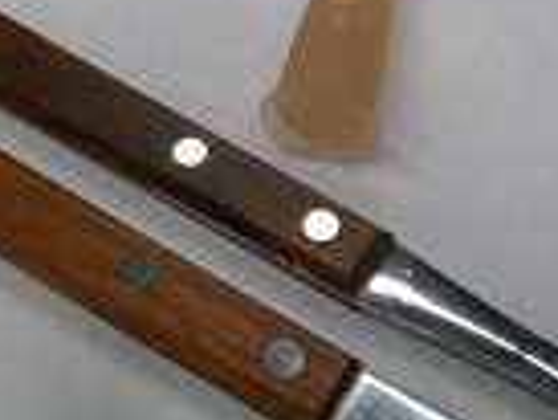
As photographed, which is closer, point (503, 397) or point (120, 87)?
point (503, 397)

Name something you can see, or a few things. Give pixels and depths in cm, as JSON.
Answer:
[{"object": "wooden-handled fork", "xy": [160, 148], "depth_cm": 15.2}, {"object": "translucent orange spoon", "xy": [368, 2], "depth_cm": 16.7}]

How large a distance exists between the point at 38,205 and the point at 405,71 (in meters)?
0.075

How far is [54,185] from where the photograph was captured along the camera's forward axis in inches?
5.87

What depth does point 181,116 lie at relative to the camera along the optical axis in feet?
0.513

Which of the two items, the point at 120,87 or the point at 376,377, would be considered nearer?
the point at 376,377

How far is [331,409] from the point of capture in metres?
0.131

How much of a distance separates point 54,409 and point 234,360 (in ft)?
0.096

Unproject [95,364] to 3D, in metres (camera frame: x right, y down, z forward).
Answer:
(-0.029, 0.024, 0.142)

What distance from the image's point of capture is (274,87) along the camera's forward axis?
17.2 cm

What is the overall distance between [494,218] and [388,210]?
1.8 cm

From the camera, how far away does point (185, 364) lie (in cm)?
13.6

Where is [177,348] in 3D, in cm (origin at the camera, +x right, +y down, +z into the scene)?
(-1.5, 2.0, 13.5)

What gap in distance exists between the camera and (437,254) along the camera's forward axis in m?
0.151

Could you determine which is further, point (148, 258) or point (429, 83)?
point (429, 83)

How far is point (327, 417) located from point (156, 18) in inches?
3.64

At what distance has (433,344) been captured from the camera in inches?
5.59

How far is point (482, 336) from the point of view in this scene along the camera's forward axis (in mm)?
138
